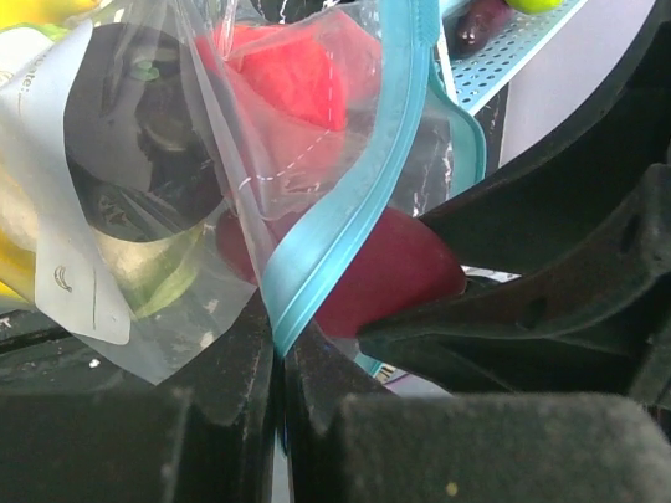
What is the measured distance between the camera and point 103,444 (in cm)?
3.1

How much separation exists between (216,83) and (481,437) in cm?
17.0

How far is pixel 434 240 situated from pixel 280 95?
0.238 feet

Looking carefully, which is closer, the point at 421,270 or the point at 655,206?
the point at 655,206

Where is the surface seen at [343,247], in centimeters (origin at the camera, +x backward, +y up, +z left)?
(-10.7, 0.1, -0.1)

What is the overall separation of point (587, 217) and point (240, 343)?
12.0 centimetres

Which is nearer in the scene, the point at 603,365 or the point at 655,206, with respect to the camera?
the point at 655,206

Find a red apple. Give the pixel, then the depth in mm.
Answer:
(397, 268), 171 mm

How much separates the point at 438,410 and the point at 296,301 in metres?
0.07

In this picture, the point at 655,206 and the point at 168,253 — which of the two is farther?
the point at 168,253

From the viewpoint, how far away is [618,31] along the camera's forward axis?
0.65m

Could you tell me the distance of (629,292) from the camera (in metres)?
0.10

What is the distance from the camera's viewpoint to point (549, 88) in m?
0.71

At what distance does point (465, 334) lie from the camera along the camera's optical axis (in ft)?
0.49

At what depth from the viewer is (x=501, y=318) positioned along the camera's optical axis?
13.7cm

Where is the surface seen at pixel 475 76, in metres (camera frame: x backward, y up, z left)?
(-0.513, 0.165, -0.130)

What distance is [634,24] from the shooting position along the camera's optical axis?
0.63 meters

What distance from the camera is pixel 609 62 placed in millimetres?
657
